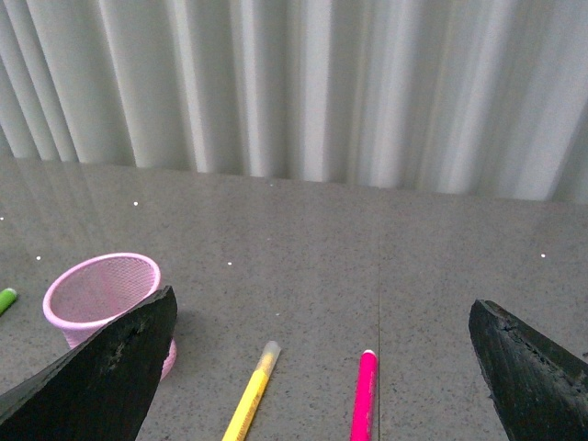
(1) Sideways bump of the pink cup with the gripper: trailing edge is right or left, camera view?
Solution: right
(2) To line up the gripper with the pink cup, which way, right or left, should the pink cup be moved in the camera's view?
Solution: right
